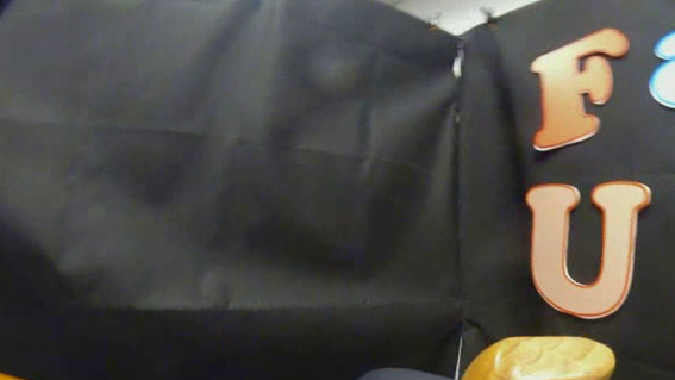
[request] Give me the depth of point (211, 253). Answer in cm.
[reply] 84 cm.
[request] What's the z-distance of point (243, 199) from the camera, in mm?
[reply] 878 mm.
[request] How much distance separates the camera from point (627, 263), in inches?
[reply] 19 in.
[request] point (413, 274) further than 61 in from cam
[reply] No.
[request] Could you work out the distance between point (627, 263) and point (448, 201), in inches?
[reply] 20 in.
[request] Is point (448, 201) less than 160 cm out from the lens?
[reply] Yes.
